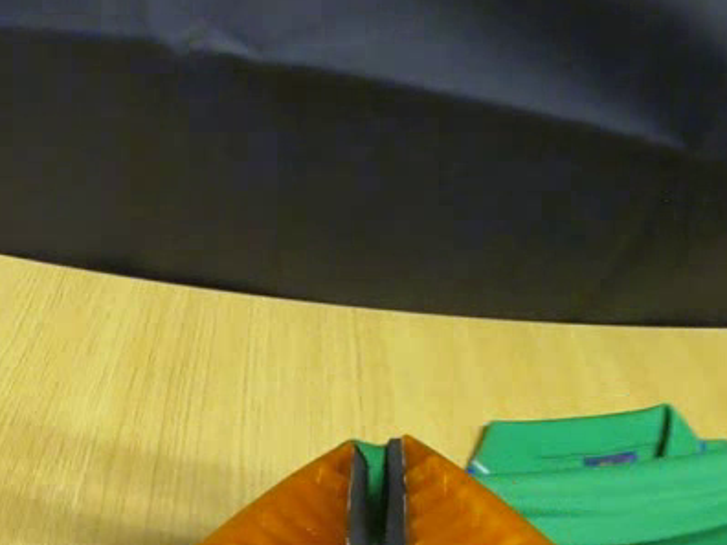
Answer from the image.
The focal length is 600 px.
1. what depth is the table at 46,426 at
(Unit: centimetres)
25.0 cm
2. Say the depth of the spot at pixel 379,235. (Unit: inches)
13.7 in
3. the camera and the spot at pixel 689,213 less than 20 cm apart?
no
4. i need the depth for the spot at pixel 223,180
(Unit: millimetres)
313 mm
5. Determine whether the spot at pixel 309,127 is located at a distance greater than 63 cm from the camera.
no
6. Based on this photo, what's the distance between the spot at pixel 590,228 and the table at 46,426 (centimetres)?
33.9 cm
